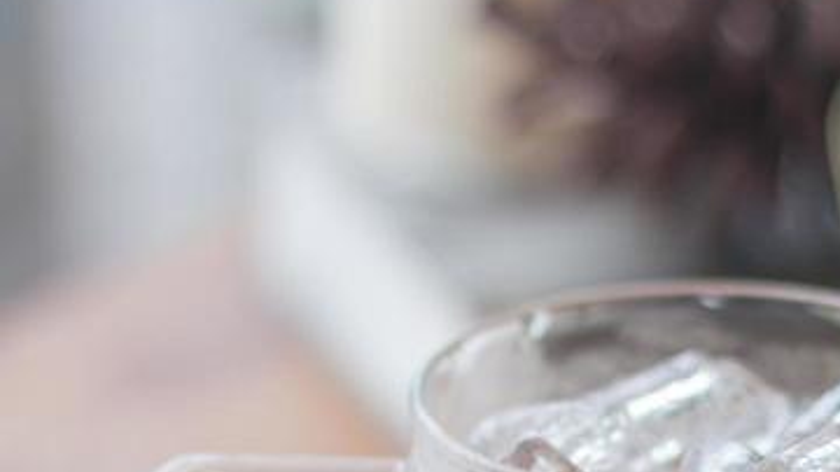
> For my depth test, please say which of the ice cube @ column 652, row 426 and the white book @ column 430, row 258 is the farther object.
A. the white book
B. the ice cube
A. the white book
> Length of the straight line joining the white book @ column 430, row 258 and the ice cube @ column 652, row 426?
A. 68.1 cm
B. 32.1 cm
B. 32.1 cm
